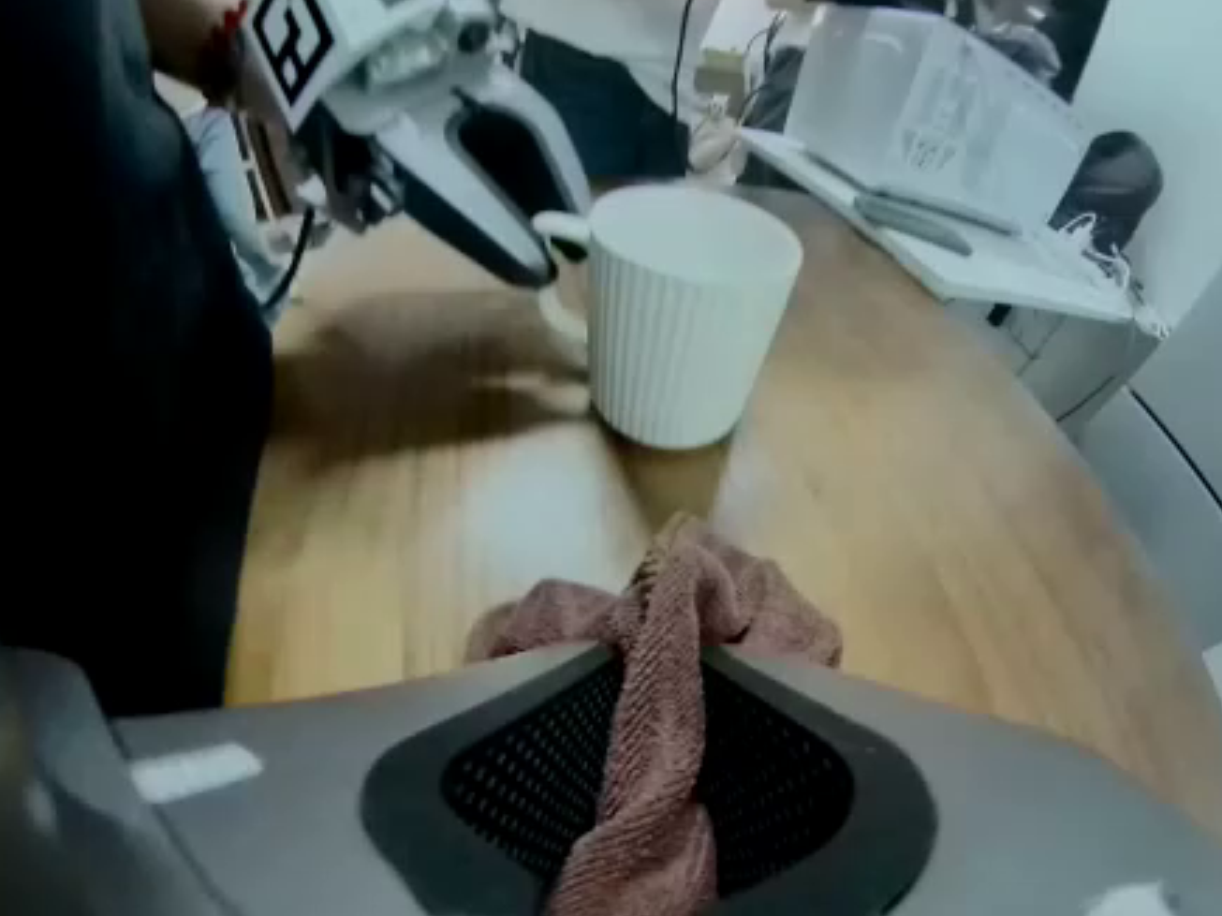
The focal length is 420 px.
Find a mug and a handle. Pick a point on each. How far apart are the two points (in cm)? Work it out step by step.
Mug: at (661, 386), depth ~ 18.6 cm
Handle: at (554, 226), depth ~ 18.8 cm
Difference in the image plane ~ 9.3 cm
Depth difference = 18.8 - 18.6 = 0.2 cm
Total distance = sqrt(difference in the image plane**2 + depth difference**2) = sqrt(9.3**2 + 0.2**2) = 9.3 cm
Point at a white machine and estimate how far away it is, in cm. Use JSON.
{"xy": [448, 108], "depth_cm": 15.5}
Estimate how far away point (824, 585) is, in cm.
18.0
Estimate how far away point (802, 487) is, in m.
0.213
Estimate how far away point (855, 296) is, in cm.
36.1
